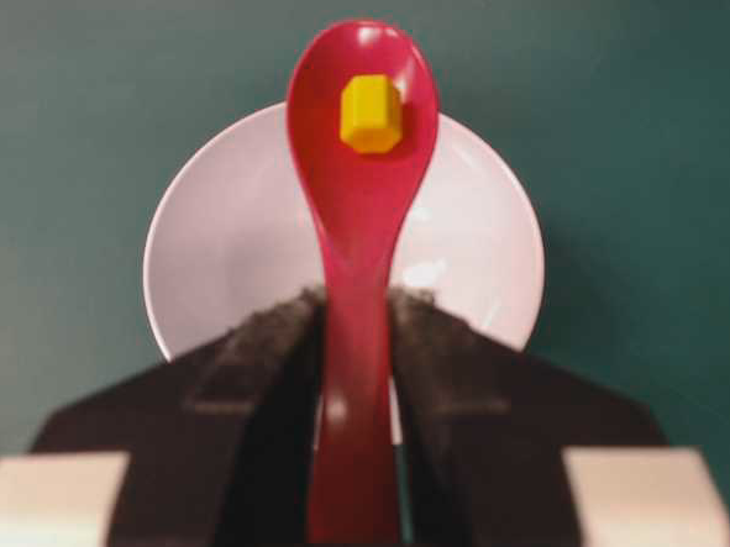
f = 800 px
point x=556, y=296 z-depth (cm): 37.8
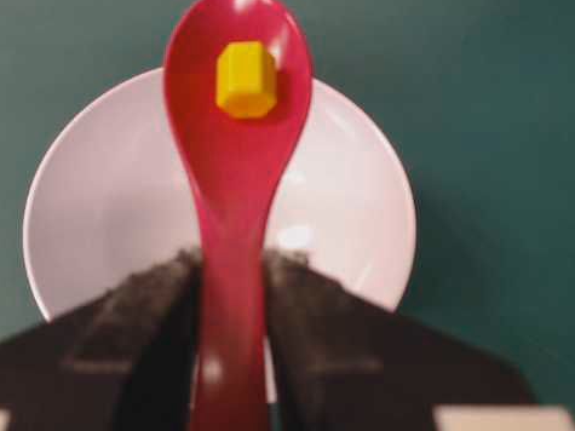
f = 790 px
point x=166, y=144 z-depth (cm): 36.5
